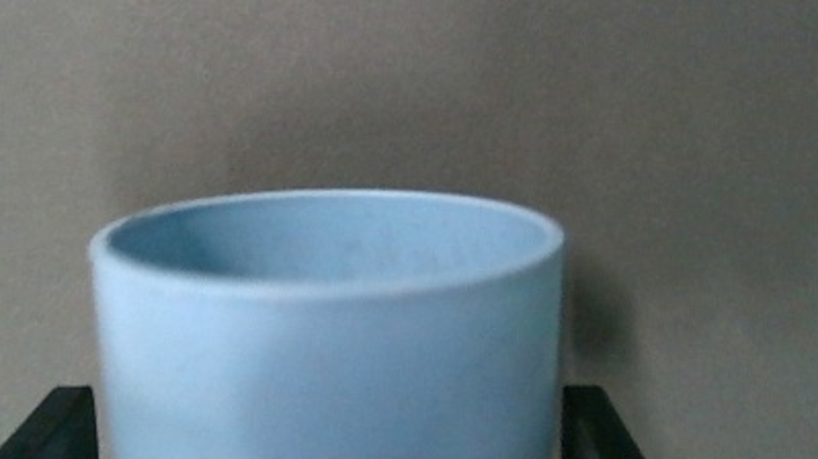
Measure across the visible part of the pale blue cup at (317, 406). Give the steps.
Actual size ~ 7.7 cm
Edges: (107, 406), (552, 406)
Apparent size = 552 - 107 = 445 px
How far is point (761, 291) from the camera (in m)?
0.173
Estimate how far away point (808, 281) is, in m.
0.172
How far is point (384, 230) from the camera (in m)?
0.171
